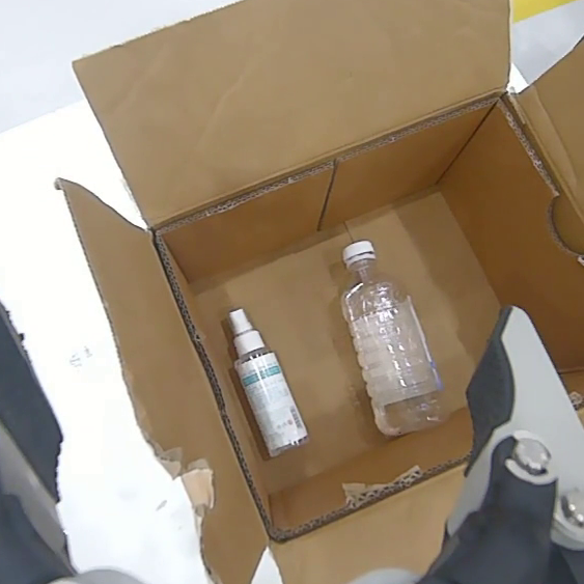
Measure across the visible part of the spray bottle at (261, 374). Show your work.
True size ~ 13.9 cm
Opposite edges: (236, 309), (290, 449)
Size in pixels = sqrt((290 - 236)**2 + (449 - 309)**2) = 150 px
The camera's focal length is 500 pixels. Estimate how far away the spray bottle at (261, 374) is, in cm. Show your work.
Distance = focal length * true size / size in pixels = 500 * 13.9 / 150 = 46.3 cm
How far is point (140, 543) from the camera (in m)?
0.465
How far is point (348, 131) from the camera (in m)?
0.374
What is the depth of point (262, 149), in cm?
36.3
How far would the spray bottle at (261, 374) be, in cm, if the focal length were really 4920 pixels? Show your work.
Distance = focal length * true size / size in pixels = 4920 * 13.9 / 150 = 455.9 cm
